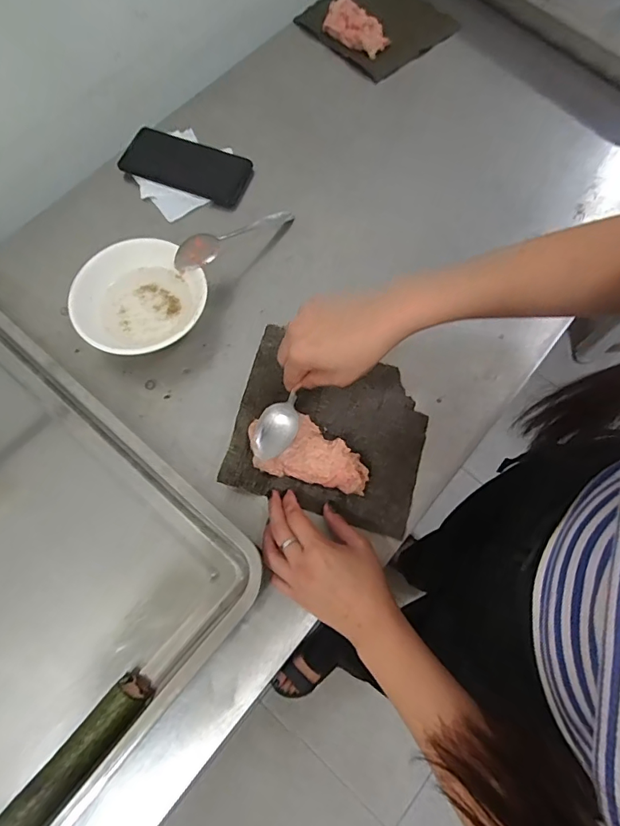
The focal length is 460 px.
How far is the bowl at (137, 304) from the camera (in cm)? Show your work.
Edge pixels: (67, 297), (207, 297)
Real size across the view ≈ 15.9 cm
Size in the image = 207 − 67 = 140 px
Depth = focal length × real size ÷ size in the image = 460 × 15.9 ÷ 140 = 52.2 cm
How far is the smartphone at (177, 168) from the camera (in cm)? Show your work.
Edge pixels: (128, 146), (246, 189)
Real size across the view ≈ 16.9 cm
Size in the image = √((246 − 128)² + (189 − 146)²) = 126 px
Depth = focal length × real size ÷ size in the image = 460 × 16.9 ÷ 126 = 61.7 cm
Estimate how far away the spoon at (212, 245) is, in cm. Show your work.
Edge pixels: (175, 269), (287, 212)
Real size across the view ≈ 15.3 cm
Size in the image = √((287 − 175)² + (269 − 212)²) = 126 px
Depth = focal length × real size ÷ size in the image = 460 × 15.3 ÷ 126 = 55.9 cm
